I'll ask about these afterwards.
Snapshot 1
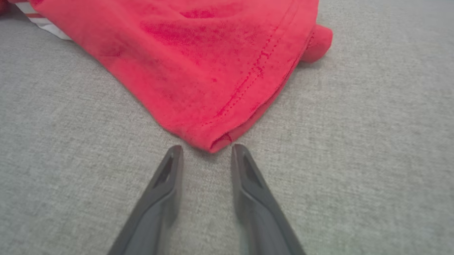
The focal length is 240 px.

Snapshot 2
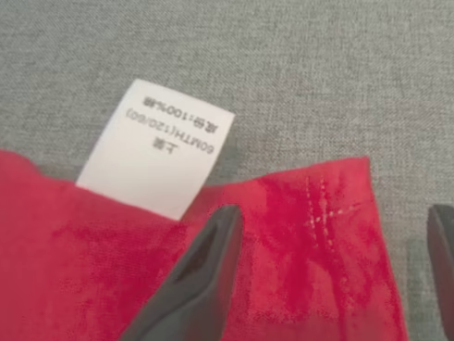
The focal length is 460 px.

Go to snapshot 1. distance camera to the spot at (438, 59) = 16.8 cm
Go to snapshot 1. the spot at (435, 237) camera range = 9.0 cm
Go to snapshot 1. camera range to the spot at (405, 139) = 11.9 cm
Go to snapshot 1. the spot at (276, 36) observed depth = 13.3 cm
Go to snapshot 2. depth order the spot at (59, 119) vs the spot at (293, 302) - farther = the spot at (59, 119)
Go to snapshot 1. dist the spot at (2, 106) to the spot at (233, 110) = 13.1 cm
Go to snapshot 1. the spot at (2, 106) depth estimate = 12.5 cm
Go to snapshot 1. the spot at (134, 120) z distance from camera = 12.0 cm
